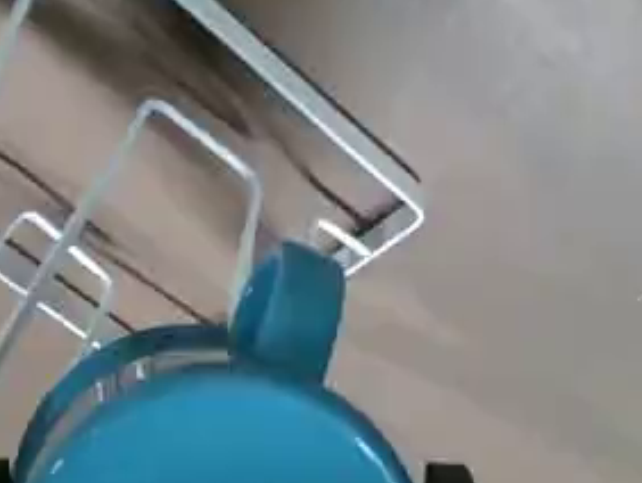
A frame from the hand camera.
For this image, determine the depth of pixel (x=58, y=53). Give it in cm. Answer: About 26.6 cm
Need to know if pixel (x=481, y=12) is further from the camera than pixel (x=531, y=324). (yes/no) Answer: No
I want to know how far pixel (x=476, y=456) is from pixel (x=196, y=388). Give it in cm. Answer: About 26.6 cm
